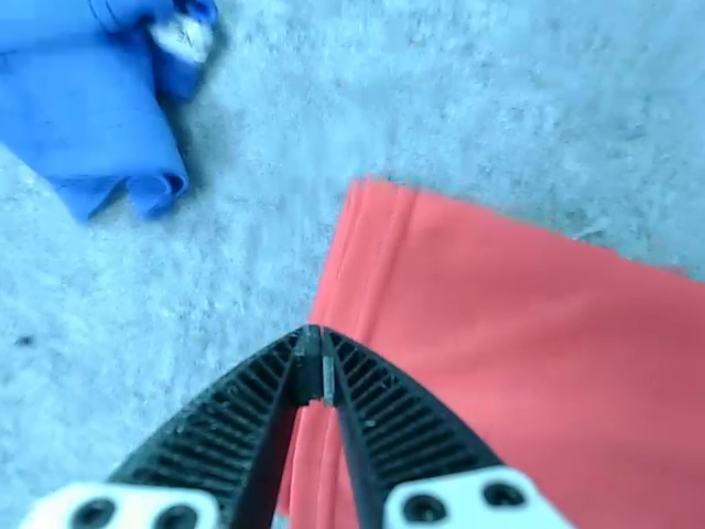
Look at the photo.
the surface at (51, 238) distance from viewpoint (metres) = 0.201
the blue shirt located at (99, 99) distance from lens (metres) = 0.183
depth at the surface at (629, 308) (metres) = 0.195
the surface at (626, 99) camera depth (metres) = 0.187
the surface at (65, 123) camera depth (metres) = 0.185
